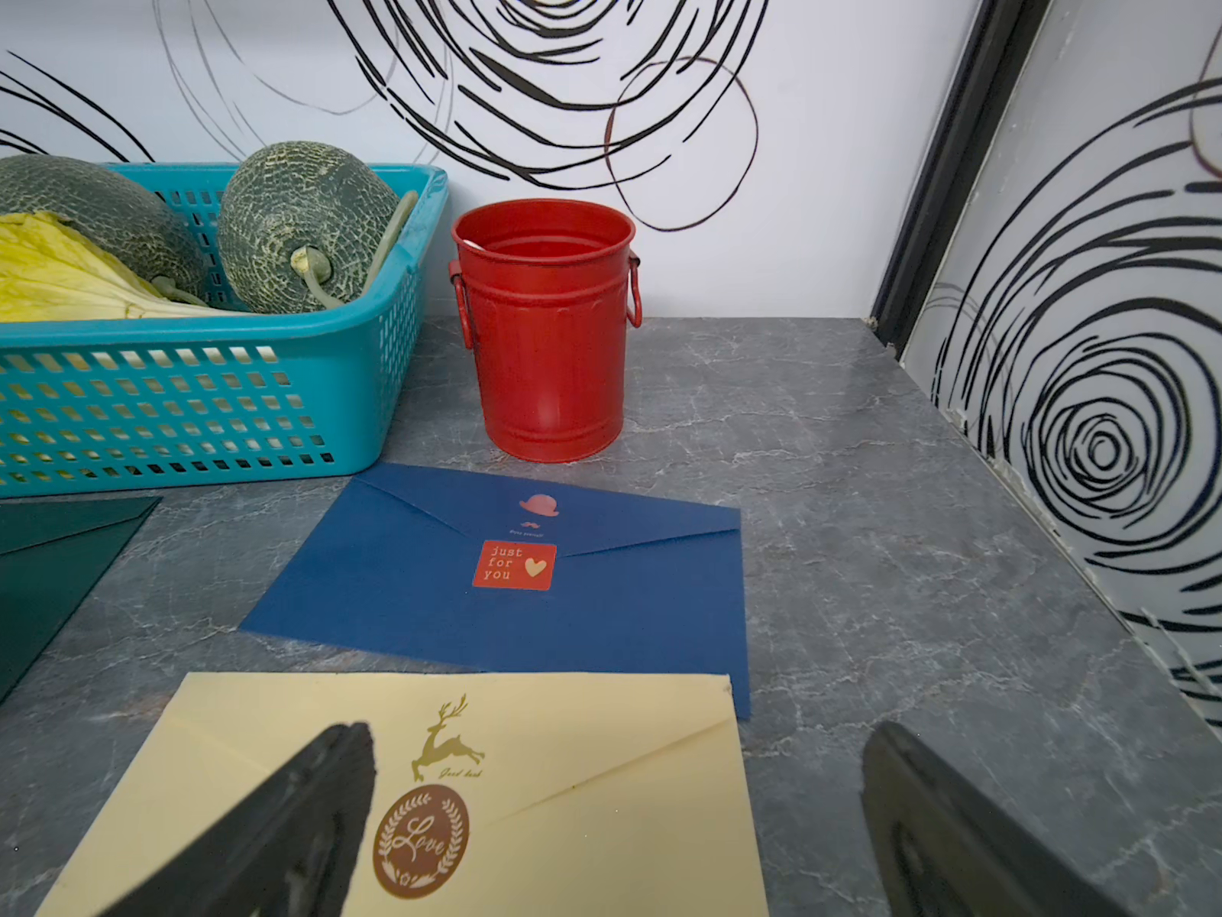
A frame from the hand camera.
- Does the width of the red bucket at pixel (x=546, y=356) exceed 8 inches?
- no
- Could you tell me how far apart the red bucket at pixel (x=546, y=356) and the melons at pixel (x=302, y=224) really are? Report lengths in inches.
- approximately 6.8 inches
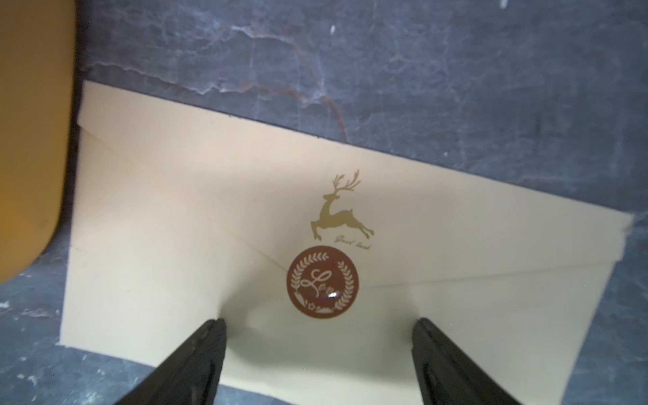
- Does the width of the brown round seal at pixel (x=322, y=282) exceed 2 inches?
- no
- Could you tell me how far apart the beige envelope at pixel (x=175, y=228) and the brown round seal at pixel (x=322, y=282) really are? Report lengths in inches.
- approximately 2.6 inches
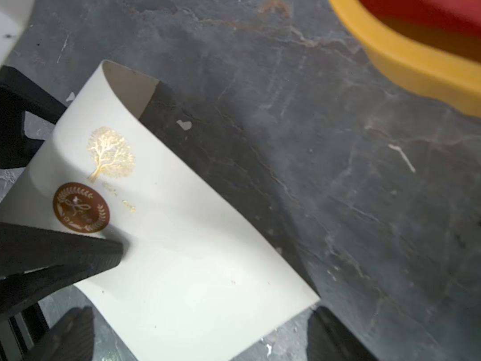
- Does the width of the gold tree at pixel (x=111, y=151) exceed 0.4 inches?
- yes
- Could you tell me how far apart the gold tree at pixel (x=111, y=151) and the white envelope at pixel (x=196, y=278) really are? Report lengths in inches.
- approximately 2.9 inches
